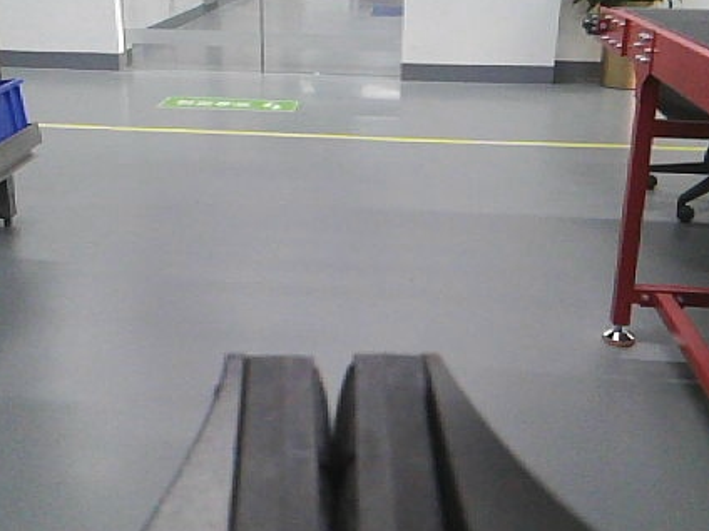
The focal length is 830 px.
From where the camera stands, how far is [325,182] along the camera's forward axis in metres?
3.202

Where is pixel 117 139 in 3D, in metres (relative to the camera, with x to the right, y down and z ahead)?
(-1.084, -0.578, 3.726)

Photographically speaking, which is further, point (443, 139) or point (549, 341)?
point (443, 139)

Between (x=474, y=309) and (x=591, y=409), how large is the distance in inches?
19.32

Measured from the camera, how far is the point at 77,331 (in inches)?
82.56

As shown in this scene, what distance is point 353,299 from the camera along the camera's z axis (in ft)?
7.521

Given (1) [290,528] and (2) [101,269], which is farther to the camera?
(2) [101,269]

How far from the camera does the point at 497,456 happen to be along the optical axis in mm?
93

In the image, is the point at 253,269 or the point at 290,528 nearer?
the point at 290,528

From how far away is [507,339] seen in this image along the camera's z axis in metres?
2.107

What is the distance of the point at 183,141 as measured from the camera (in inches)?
146.08

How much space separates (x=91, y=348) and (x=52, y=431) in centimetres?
33.5

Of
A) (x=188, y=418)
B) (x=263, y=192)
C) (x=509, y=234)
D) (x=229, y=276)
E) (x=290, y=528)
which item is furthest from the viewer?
(x=263, y=192)

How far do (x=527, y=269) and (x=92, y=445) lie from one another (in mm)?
1362

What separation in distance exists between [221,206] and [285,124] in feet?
3.907

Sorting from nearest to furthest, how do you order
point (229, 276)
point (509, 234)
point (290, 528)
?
1. point (290, 528)
2. point (229, 276)
3. point (509, 234)

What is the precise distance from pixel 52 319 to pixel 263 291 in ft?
1.833

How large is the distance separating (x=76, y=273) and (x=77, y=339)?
1.317ft

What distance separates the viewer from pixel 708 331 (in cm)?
213.0

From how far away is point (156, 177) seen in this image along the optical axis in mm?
3206

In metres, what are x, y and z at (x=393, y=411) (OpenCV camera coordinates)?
(0.005, 0.017, 0.100)

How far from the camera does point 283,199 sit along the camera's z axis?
3016 millimetres

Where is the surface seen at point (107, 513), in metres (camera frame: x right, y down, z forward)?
(-0.436, 0.437, 1.504)
